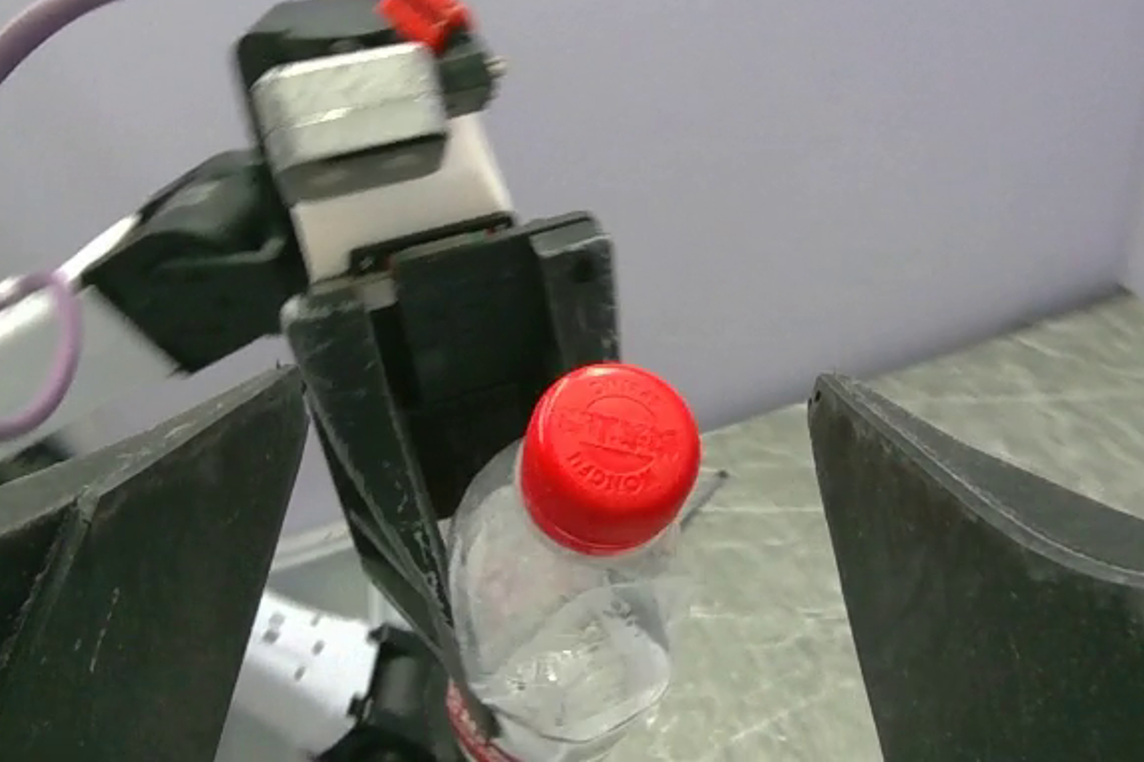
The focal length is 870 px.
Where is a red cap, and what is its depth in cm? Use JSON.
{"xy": [609, 464], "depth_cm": 15.2}
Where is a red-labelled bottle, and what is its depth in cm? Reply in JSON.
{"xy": [562, 542], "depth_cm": 16.0}
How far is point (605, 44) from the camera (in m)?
0.665
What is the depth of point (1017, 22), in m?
0.725
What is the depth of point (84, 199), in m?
0.659
